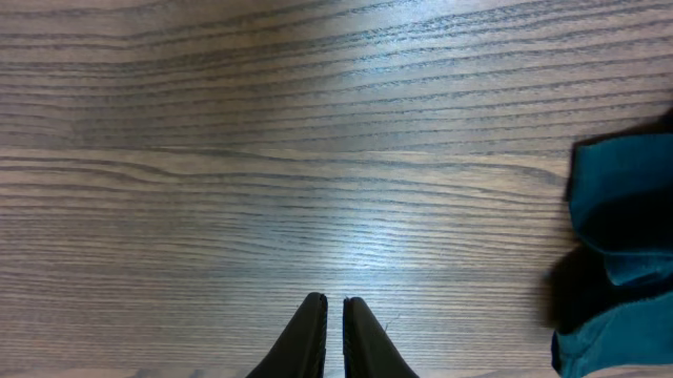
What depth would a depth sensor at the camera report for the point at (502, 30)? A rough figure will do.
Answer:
146 mm.
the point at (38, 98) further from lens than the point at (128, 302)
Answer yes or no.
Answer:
No.
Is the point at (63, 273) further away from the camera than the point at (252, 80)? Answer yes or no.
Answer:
Yes.
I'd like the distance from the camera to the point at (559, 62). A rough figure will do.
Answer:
152 mm.
